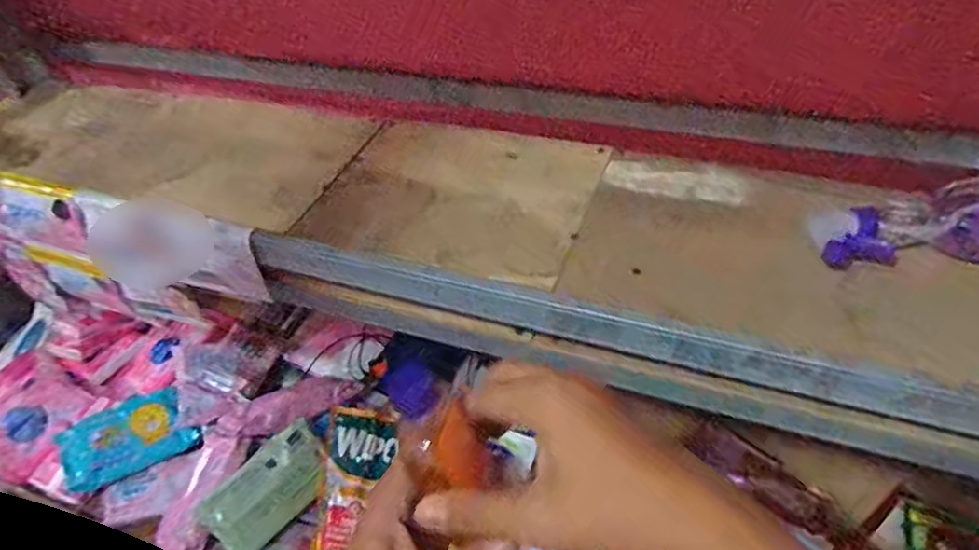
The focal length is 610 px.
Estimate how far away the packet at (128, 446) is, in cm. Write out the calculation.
Opposite edges: (63, 484), (200, 426)
True size ≈ 22.4 cm
Size in the image = √((200 - 63)² + (484 - 426)²) = 149 px
Depth = focal length × true size / size in the image = 610 × 22.4 / 149 = 91.7 cm
